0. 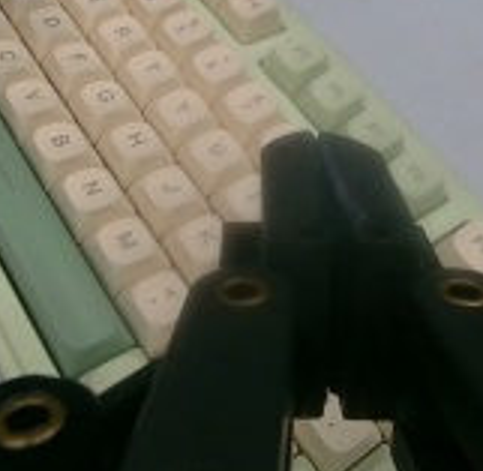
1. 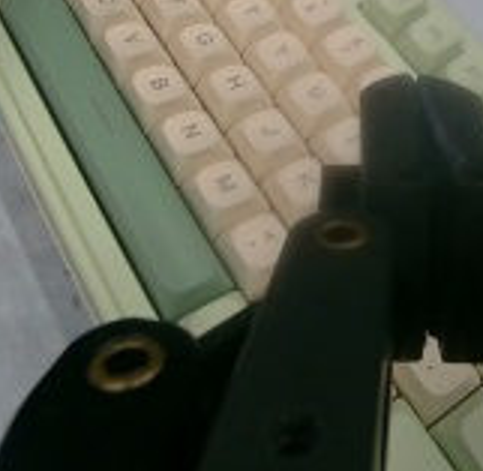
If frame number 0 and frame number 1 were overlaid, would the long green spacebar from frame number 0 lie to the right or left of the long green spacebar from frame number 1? Left.
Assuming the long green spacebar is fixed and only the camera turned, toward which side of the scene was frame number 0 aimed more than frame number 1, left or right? Right.
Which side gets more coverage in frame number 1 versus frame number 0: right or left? Left.
